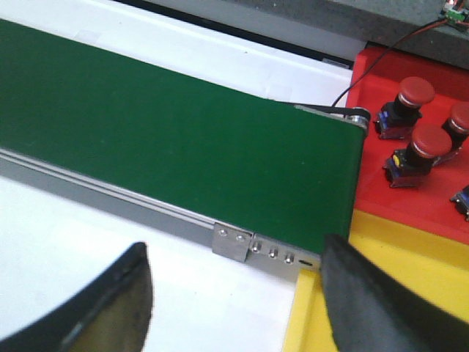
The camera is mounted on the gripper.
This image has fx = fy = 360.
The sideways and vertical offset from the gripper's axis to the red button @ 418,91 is 19.2 cm right and 1.1 cm up.
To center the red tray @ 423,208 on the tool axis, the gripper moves 20.4 cm right and 11.0 cm down.
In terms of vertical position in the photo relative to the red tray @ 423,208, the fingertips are further down.
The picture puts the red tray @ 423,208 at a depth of 39.7 cm.
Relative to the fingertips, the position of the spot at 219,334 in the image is lower.
